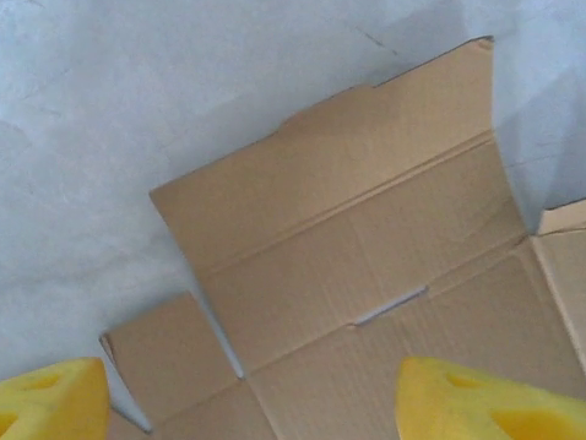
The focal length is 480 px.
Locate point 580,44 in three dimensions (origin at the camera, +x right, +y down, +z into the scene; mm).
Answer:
(137, -84, 240)

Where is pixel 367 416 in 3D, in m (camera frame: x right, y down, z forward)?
(0.035, 0.093, 0.237)

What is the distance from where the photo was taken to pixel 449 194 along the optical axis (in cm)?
23.4

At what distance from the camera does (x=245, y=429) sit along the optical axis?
0.742 feet

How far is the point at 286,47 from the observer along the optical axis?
0.21 m

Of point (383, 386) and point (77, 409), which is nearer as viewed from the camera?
point (77, 409)

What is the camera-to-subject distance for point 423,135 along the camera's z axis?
0.751 feet

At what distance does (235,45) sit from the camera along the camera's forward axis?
0.684 ft

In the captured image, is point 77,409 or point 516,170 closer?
point 77,409

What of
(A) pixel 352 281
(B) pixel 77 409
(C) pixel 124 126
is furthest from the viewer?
(A) pixel 352 281

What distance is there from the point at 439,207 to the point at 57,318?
182 mm

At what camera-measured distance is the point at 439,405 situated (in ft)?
0.26

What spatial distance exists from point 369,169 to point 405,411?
0.474 feet

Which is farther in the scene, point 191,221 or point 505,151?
point 505,151

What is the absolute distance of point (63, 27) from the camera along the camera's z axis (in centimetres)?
19.4

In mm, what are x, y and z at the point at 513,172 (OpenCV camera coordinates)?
(105, -23, 239)

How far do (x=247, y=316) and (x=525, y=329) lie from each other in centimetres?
13.7

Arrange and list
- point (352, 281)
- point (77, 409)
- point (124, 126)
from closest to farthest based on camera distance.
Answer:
point (77, 409) → point (124, 126) → point (352, 281)

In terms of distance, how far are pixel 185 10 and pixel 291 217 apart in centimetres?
10.3

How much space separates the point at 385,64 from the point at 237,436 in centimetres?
18.5

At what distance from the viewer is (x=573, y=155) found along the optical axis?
0.24m

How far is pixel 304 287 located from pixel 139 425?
99 mm

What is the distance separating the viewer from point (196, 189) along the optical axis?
0.21 meters
